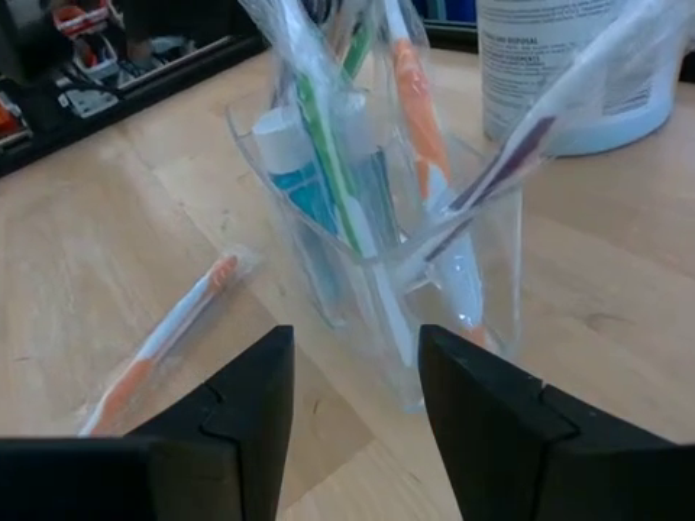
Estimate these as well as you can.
**Compare the depth of the spot at <429, 146> and the spot at <165, 207>; which is closer to the camera?**
The spot at <429, 146> is closest.

**Compare the depth of the spot at <656, 495> and the spot at <226, 246>; which is closer to the camera?**
The spot at <656, 495> is closest.

**Compare the depth of the spot at <687, 167> and the spot at <26, 303>; which is closer to the camera?**
The spot at <687, 167> is closest.

**distance from camera to the spot at <217, 345> in cm?**
Somewhere near 23.3 centimeters.

